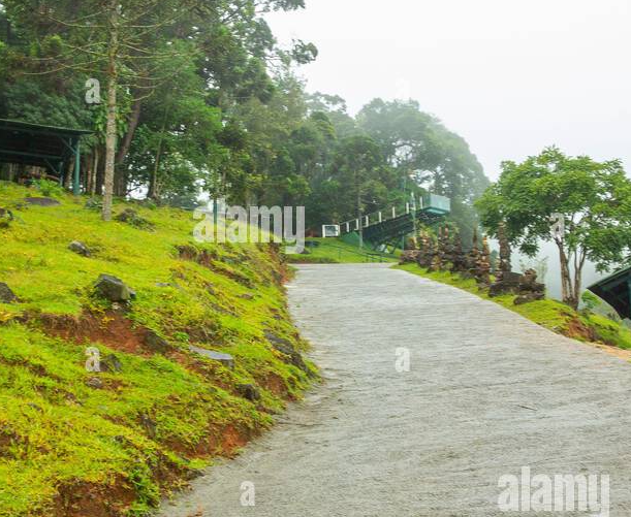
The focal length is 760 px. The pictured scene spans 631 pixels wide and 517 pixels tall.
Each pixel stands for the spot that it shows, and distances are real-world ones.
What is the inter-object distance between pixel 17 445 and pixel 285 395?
6610 mm

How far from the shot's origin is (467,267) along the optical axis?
37.2m

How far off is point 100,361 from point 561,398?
25.3ft

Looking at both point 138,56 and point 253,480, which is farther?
point 138,56

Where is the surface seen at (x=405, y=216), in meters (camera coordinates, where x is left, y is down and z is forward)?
(-6.96, -3.35, 61.36)

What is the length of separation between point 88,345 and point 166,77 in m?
23.5

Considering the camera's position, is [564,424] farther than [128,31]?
No

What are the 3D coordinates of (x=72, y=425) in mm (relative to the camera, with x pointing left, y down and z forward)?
(3002, 2060, 9125)

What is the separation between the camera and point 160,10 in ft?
90.1

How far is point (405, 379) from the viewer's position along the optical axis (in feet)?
51.5

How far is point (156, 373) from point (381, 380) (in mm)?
5620

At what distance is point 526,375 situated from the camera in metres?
15.3

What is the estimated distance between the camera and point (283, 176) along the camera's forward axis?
192 feet

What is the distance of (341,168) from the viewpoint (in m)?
65.3

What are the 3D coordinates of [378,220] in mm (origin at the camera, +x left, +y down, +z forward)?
(-4963, -3108, 62776)

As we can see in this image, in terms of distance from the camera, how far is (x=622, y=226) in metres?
37.9

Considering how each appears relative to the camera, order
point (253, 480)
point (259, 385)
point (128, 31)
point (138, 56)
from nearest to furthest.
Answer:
point (253, 480)
point (259, 385)
point (128, 31)
point (138, 56)

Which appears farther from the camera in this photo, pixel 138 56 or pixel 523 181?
pixel 523 181

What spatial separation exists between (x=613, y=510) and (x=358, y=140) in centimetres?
5759

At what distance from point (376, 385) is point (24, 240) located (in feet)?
31.0

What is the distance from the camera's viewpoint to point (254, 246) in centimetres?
3599

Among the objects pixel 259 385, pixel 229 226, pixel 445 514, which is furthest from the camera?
pixel 229 226

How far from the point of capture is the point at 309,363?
665 inches
